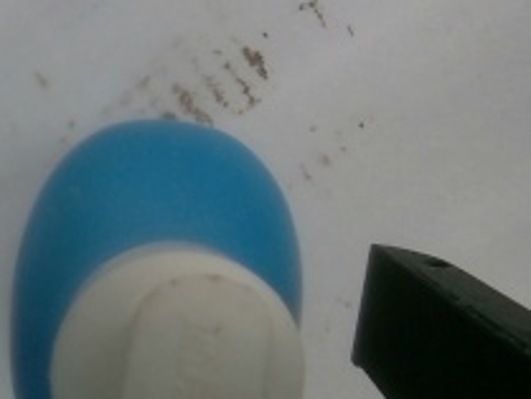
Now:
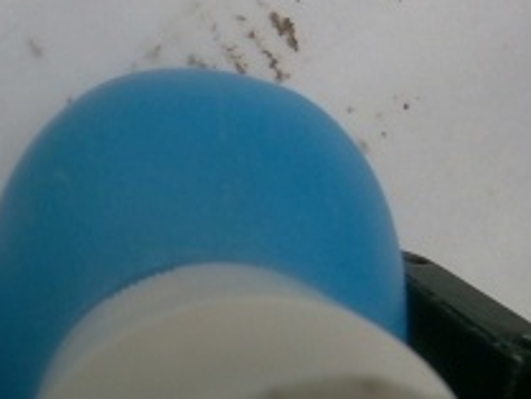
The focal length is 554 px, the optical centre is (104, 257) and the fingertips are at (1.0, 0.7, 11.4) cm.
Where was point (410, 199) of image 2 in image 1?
[367, 204]
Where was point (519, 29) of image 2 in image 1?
[455, 58]
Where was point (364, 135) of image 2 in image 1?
[326, 150]
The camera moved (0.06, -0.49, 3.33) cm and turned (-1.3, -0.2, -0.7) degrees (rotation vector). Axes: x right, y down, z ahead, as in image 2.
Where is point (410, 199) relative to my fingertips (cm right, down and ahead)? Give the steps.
Same point in image 1: (367, 204)
Lens distortion: small
Corrected for the turn = (367, 204) rotated by (1.3, 0.2, 0.7) degrees = (371, 194)
Parallax in x = 371 - 410 = -39 px
Pixels from centre = 371 - 104 = 267 px
Depth = (focal length * move right - pixels from centre * move ahead) / parallax = (554 * 0.06 - 267 * 3.33) / (-39) = (33.24 - 889.11) / (-39) = -855.87 / (-39) = 21.9 cm
Right of the camera = (x - centre x) * depth / focal length = (410 - 104) * 21.9 / 554 = 12.1 cm
Down from the camera = (y - centre y) * depth / focal length = (199 - 257) * 21.9 / 554 = -2.3 cm
Offset = (right, down, depth) - fingertips = (12.1, -2.3, 21.9) - (1.0, 0.7, 11.4) = (11.1, -3.0, 10.5) cm
Between the fingers? no
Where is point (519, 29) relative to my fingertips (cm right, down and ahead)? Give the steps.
Same point in image 1: (455, 58)
Lens distortion: small
Corrected for the turn = (455, 58) rotated by (1.3, 0.2, 0.7) degrees = (463, 48)
Parallax in x = 463 - 519 = -56 px
Pixels from centre = 463 - 104 = 359 px
Depth = (focal length * move right - pixels from centre * move ahead) / parallax = (554 * 0.06 - 359 * 3.33) / (-56) = (33.24 - 1195.47) / (-56) = -1162.23 / (-56) = 20.8 cm
Right of the camera ≈ 15.7 cm
Down from the camera ≈ -8.7 cm
Offset = (right, down, depth) - fingertips = (15.7, -8.7, 20.8) - (1.0, 0.7, 11.4) = (14.7, -9.4, 9.4) cm
Between the fingers? no
